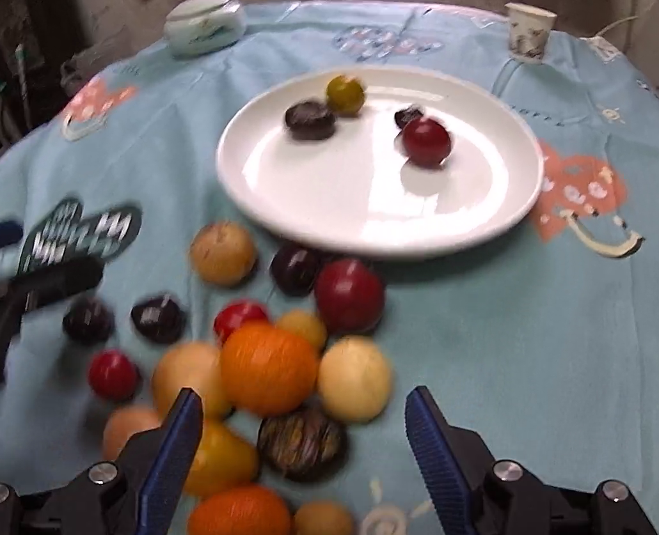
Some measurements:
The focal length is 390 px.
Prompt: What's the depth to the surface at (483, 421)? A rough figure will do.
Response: Approx. 0.18m.

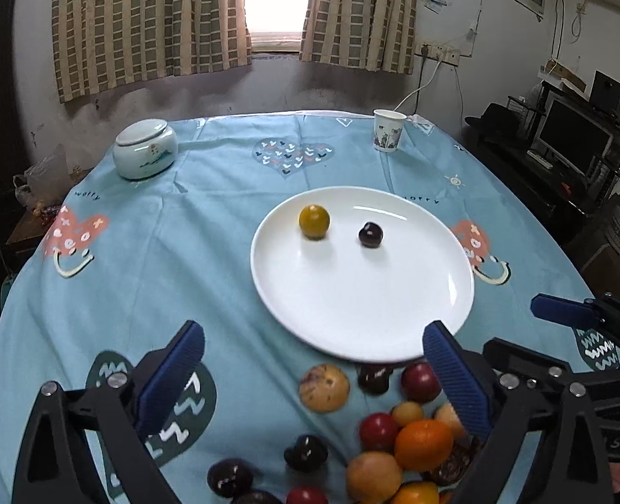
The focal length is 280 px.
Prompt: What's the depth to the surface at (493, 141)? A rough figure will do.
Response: Approx. 1.02m.

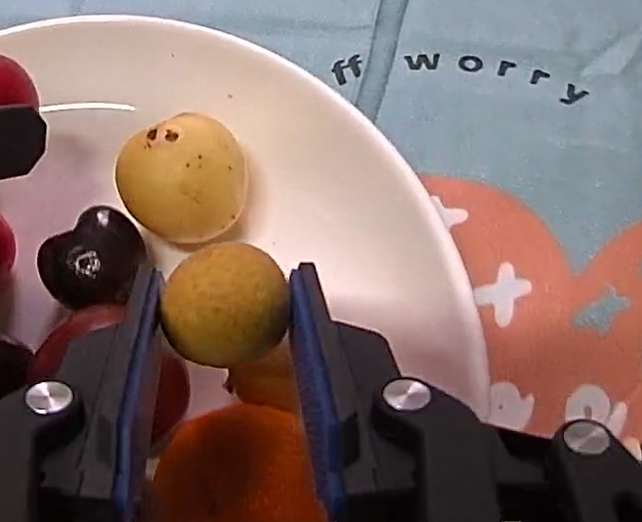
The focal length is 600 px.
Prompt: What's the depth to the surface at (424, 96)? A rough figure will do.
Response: Approx. 0.21m.

